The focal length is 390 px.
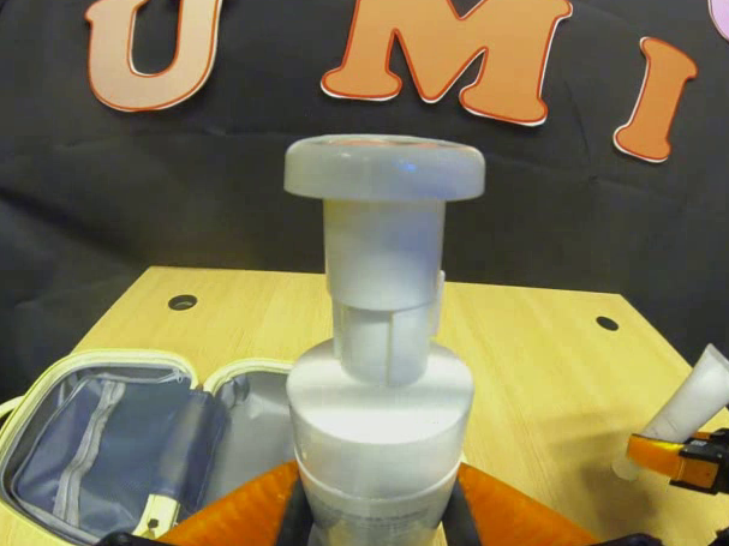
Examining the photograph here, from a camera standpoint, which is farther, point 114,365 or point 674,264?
point 674,264

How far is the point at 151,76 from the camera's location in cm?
48.9

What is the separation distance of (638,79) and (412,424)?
804 millimetres

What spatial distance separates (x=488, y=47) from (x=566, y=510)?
2.413ft

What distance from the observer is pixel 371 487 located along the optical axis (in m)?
0.08

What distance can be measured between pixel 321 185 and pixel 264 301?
683 millimetres

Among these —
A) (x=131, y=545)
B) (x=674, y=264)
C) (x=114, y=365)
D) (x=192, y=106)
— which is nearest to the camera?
(x=131, y=545)

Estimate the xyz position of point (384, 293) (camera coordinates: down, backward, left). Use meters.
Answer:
(0.005, -0.076, -0.004)

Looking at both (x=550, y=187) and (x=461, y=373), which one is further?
(x=550, y=187)

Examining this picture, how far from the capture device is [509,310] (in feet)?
2.44

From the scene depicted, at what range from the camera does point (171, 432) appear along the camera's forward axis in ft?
1.11

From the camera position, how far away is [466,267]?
2.627 ft

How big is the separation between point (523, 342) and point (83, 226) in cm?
95.0

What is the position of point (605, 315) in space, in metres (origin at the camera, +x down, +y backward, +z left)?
(0.098, -0.752, -0.553)

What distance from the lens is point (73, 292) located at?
75.2 centimetres

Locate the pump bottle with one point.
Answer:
(381, 394)

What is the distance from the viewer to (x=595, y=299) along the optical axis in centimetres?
81.8

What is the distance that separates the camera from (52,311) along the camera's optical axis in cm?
72.7

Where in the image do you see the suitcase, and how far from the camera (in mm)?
(115,442), 344 mm
